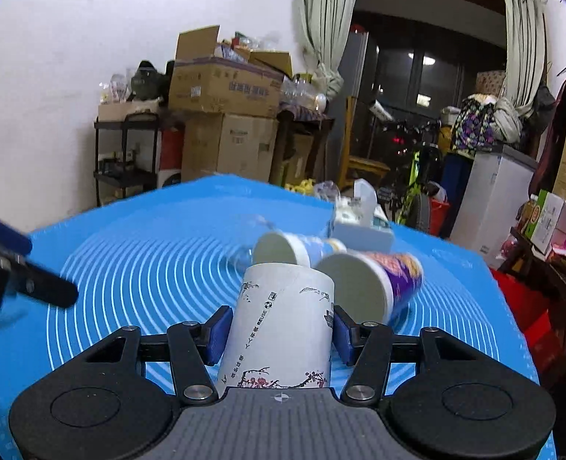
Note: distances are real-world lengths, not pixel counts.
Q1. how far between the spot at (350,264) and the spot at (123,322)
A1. 0.195 meters.

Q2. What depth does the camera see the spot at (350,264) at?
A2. 0.209 meters.

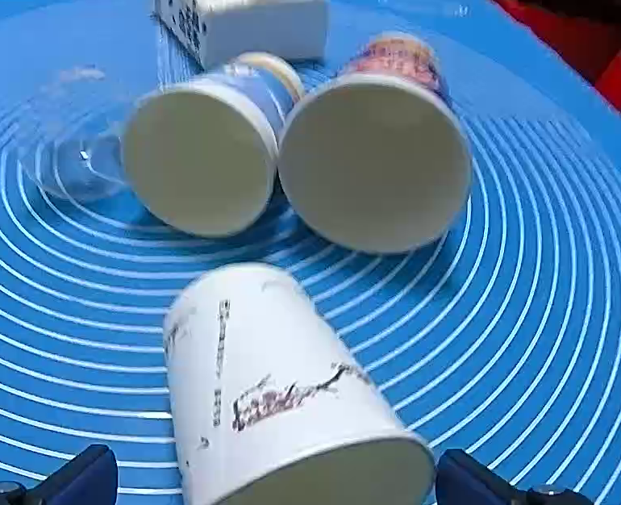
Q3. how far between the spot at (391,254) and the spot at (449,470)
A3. 0.149 meters.

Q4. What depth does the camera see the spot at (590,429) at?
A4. 0.213 meters.

